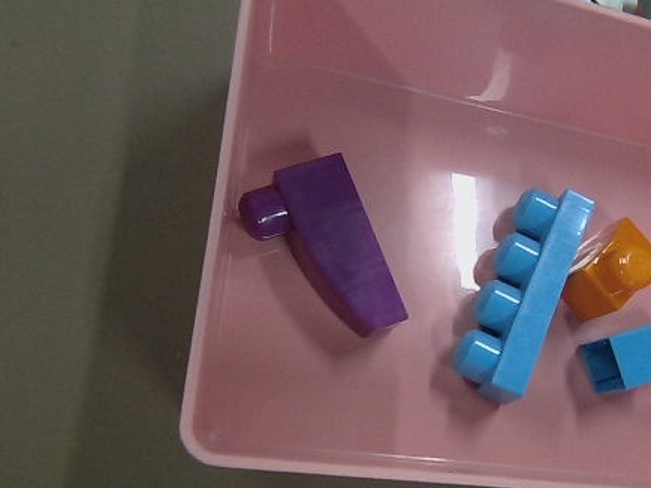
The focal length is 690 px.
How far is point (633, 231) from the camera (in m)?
0.406
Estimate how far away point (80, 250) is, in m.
0.347
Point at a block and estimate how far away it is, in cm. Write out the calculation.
Position in the image: (496, 355)
Edge pixels: (482, 393), (555, 199)
Size in pixels = √((555 − 482)² + (393 − 199)²) = 207 px
True size ≈ 12.0 cm
Distance from the camera = focal length × true size ÷ size in pixels = 690 × 12.0 ÷ 207 = 40.0 cm
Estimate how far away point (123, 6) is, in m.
0.378
